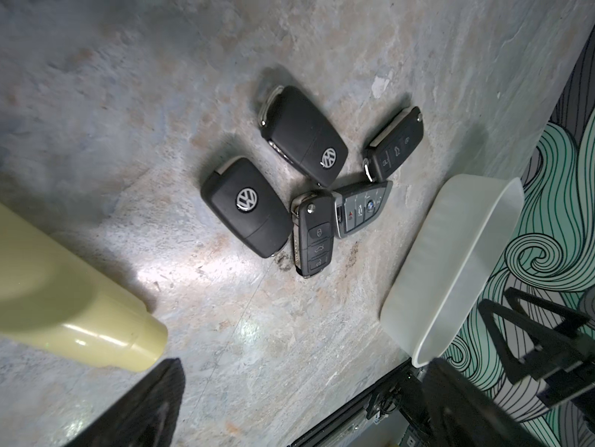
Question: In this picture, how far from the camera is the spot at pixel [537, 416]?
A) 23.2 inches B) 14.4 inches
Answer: A) 23.2 inches

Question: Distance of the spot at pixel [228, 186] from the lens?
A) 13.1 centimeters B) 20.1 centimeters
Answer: A) 13.1 centimeters

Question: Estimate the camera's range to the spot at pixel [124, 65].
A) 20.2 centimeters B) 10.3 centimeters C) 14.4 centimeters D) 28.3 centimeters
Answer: B) 10.3 centimeters

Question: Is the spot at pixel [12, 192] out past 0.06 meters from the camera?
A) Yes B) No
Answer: A) Yes

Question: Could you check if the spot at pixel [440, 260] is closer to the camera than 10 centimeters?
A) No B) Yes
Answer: A) No

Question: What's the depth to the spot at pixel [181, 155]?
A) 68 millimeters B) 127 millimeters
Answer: B) 127 millimeters

